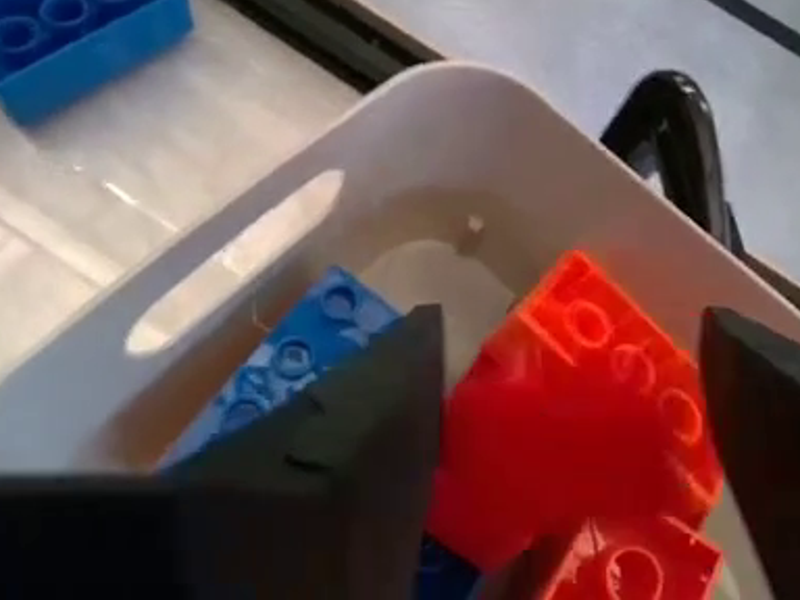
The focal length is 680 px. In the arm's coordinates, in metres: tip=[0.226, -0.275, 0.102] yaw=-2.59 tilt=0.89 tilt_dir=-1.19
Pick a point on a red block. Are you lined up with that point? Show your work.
Red block: at (573, 396)
Spot straight below the gripper: (495, 423)
Gap right in the image ≈ 0.018 m
Gap up in the image ≈ 0.006 m
Image right, in the arm's axes = (cos(yaw), sin(yaw)) = (cos(-2.59), sin(-2.59)) = (-0.852, -0.524)
Image up, in the arm's axes = (-sin(yaw), cos(yaw)) = (0.524, -0.852)
Move = gap right × image right + gap up × image up = 0.018 × (-0.852, -0.524) + 0.006 × (0.524, -0.852) = (-0.012, -0.015) m
New position = tip + move = (0.226, -0.275) + (-0.012, -0.015) = (0.214, -0.290) m
Length of the move = √((-0.012)² + (-0.015)²) = 0.019 m
Lined up (within 0.02 m)? 0.019 < 0.02, so yes
